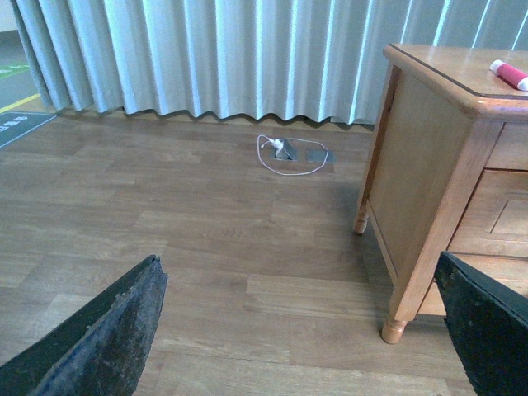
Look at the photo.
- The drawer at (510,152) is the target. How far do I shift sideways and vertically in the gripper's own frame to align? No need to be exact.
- The in-plane displacement from the gripper axis to the drawer at (510,152) amounts to 12 in to the right and 3 in down.
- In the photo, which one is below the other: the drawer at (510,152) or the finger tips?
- In the photo, the finger tips are below the drawer at (510,152).
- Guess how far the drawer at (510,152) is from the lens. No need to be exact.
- The camera is separated from the drawer at (510,152) by 16 in.
